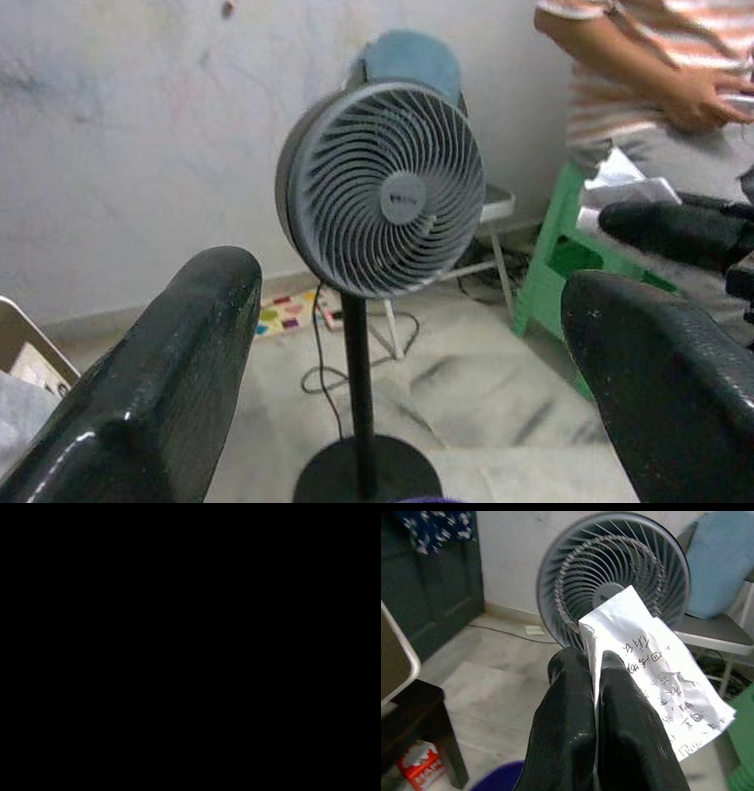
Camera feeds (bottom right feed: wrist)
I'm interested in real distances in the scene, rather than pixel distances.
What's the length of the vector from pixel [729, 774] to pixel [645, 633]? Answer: approx 41.2 inches
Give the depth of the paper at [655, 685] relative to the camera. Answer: About 4.0 inches from the camera.
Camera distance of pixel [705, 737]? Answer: 3.9 inches from the camera.
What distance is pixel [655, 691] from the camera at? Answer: Looks like 4.0 inches.
